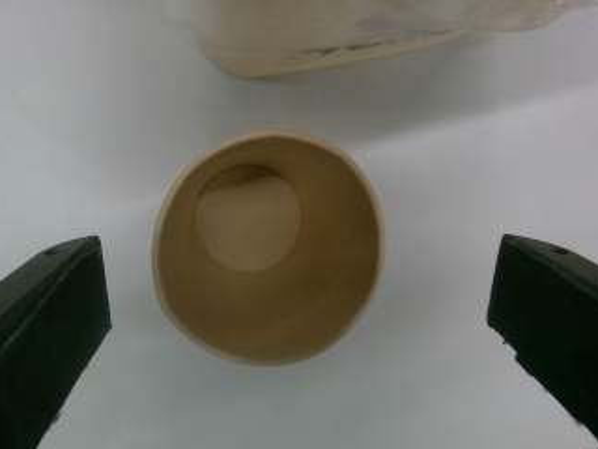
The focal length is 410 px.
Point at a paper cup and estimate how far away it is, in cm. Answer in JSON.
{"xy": [268, 247], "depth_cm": 20.3}
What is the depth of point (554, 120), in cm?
21.6
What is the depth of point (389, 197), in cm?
21.1
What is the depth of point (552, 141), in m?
0.218
